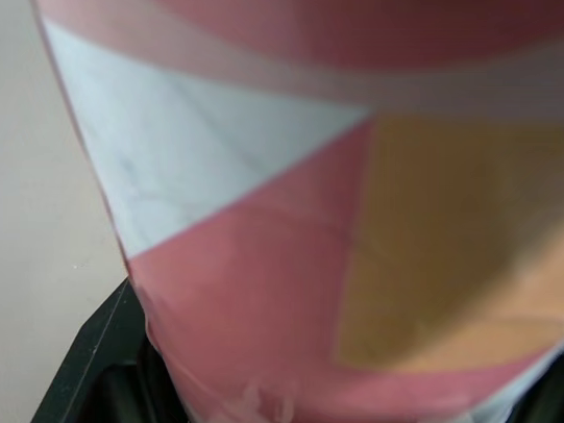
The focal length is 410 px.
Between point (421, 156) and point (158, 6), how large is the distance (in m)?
0.04

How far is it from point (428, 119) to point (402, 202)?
0.01m

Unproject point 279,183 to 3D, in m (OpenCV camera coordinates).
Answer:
(0.000, -0.003, 0.050)

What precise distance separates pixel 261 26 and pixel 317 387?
1.87 inches

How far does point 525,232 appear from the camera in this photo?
0.06 meters

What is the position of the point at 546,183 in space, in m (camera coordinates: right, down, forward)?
(0.044, -0.005, 0.066)

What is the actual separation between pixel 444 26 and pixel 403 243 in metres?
0.03

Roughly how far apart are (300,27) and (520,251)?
0.04m

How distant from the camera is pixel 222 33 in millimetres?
52

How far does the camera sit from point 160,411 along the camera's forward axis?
6.8 cm

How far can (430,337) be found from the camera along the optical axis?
4.7cm

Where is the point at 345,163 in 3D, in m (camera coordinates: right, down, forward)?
(0.008, -0.006, 0.052)

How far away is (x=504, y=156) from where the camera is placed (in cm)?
5.9

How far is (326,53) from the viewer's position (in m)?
0.05

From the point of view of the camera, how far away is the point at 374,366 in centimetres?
4.9

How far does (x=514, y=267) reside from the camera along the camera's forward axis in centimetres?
5.5

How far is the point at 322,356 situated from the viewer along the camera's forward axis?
0.05 meters
